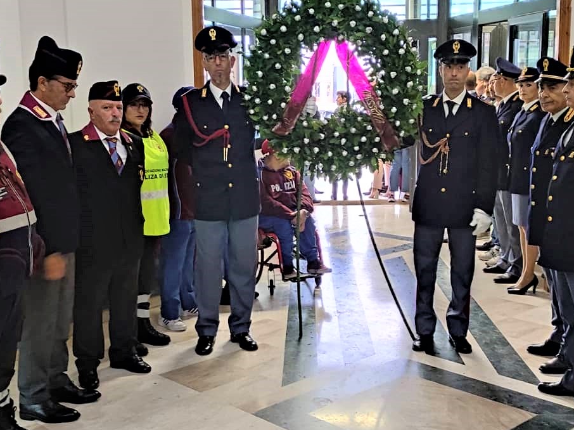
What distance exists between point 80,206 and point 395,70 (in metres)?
1.94

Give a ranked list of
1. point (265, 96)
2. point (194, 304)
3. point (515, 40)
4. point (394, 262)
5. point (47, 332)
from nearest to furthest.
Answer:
point (47, 332)
point (265, 96)
point (194, 304)
point (394, 262)
point (515, 40)

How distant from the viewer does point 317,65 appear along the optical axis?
170 inches

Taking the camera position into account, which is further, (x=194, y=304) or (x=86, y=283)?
(x=194, y=304)

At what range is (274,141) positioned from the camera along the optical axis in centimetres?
442

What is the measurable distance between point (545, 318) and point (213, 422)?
286cm

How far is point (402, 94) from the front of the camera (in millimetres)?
4308

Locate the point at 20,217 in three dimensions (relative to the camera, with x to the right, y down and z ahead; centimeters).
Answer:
(-112, 1, 310)

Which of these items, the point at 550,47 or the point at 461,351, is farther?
the point at 550,47

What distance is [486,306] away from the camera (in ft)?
18.9

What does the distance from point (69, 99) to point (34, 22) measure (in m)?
1.29

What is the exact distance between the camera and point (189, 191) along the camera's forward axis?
499cm

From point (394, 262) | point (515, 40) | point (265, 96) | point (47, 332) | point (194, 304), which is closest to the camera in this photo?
point (47, 332)

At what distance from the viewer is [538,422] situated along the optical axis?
11.8 ft

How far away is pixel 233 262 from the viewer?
4.74 meters

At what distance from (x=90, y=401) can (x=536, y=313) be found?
11.0 feet

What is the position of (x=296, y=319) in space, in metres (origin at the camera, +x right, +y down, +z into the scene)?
(0.07, 0.76, 5.37)

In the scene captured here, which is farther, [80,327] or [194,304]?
[194,304]

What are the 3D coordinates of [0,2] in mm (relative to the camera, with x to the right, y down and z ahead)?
(-1734, -1280, 4456)

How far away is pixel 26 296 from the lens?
3552 millimetres

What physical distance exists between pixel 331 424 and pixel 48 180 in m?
1.81

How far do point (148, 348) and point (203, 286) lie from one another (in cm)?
56

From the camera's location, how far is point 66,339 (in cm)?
383
